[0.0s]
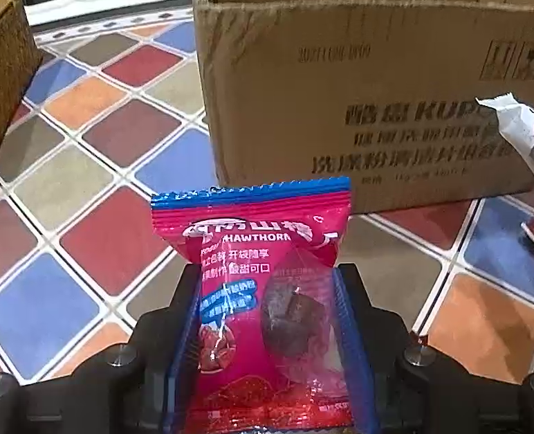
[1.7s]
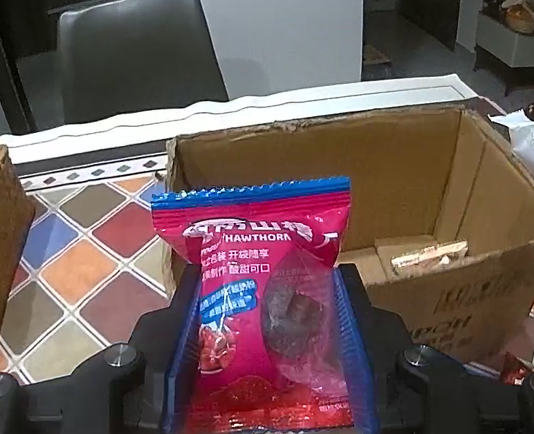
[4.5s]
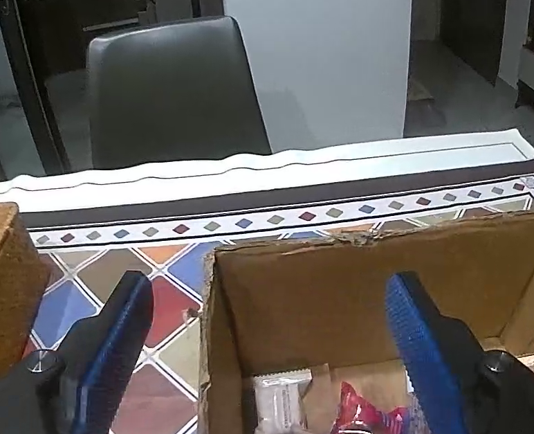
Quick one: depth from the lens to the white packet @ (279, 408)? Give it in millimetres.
275 millimetres.
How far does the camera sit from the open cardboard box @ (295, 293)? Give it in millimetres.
260 millimetres.
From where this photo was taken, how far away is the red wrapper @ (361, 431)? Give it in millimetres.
252 millimetres.
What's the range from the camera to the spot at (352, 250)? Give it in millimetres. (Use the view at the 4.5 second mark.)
239 millimetres.
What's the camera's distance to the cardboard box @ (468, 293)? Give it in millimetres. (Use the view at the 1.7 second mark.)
215 millimetres.
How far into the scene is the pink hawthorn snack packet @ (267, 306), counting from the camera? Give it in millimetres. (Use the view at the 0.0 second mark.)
97 millimetres.
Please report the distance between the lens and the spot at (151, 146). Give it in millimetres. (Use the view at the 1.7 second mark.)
571 millimetres.
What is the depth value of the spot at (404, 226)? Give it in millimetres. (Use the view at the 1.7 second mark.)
386 millimetres.
